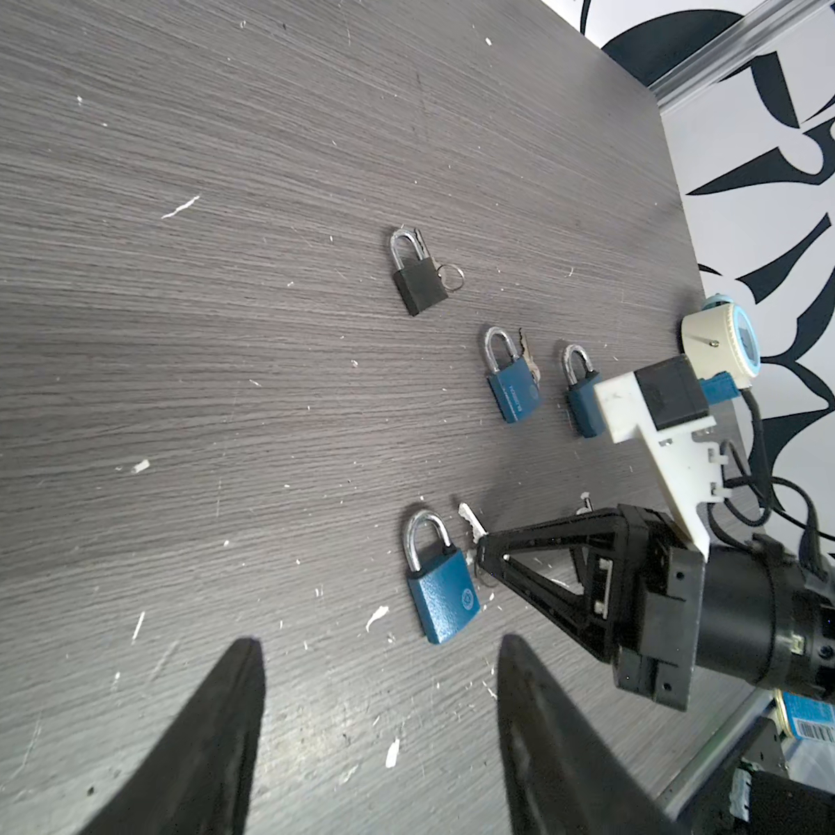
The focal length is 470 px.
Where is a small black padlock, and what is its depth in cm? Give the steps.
Location: (419, 282)
Endpoints: (390, 240), (438, 302)
Size in the image = sqrt((438 - 390)^2 + (302 - 240)^2) = 78 px
Physical size ≈ 4.9 cm
Distance from the camera = focal length * physical size / size in the image = 470 * 4.9 / 78 = 29.5 cm
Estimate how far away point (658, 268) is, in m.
0.556
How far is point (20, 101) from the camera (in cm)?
19.5
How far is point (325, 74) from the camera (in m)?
0.301
